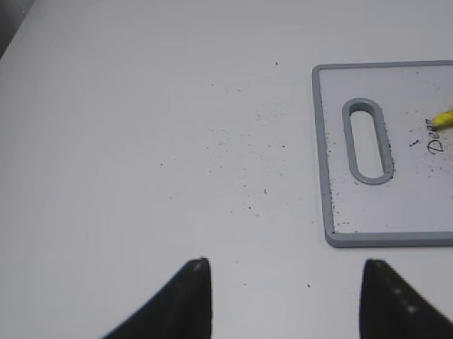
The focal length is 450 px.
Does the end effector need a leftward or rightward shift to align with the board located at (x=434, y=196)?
Right
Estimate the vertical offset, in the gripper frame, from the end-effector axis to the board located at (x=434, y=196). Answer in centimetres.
Down: 8.2 cm
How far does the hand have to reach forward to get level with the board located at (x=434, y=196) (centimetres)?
Approximately 25.8 cm
